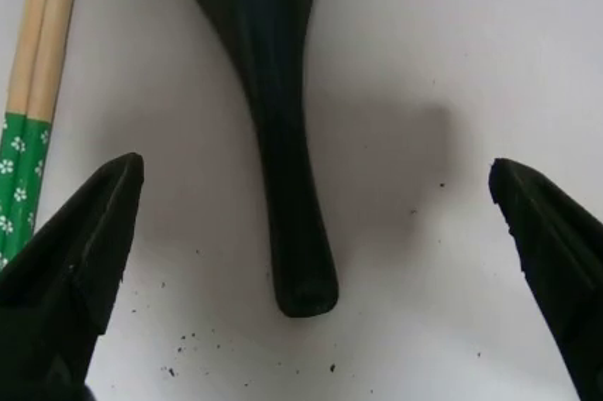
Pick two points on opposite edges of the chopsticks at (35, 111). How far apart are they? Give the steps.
Actual size ≈ 1.6 cm
Opposite edges: (6, 106), (54, 115)
Size in the image = √((54 - 6)² + (115 - 106)²) = 49 px
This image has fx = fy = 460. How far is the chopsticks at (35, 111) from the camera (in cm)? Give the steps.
Depth = focal length × actual size / size in the image = 460 × 1.6 / 49 = 15.0 cm
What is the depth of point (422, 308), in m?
0.170
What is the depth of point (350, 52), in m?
0.173
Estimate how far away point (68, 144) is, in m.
0.163
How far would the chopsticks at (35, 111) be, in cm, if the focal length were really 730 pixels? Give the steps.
Depth = focal length × actual size / size in the image = 730 × 1.6 / 49 = 23.8 cm
